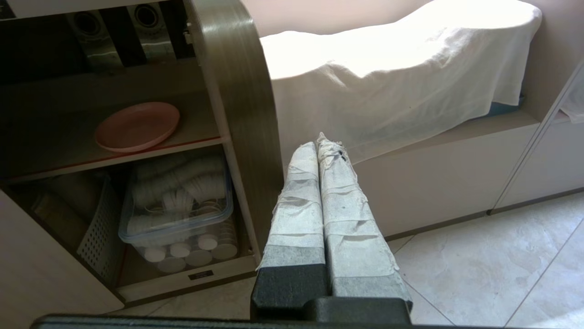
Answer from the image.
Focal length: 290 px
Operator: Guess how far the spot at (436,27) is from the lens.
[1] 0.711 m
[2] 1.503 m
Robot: 1
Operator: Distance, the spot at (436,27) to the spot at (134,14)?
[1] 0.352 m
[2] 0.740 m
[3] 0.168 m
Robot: 2
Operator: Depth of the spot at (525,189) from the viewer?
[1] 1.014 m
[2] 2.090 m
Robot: 1
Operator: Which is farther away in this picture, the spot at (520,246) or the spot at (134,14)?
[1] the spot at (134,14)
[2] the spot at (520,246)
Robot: 2
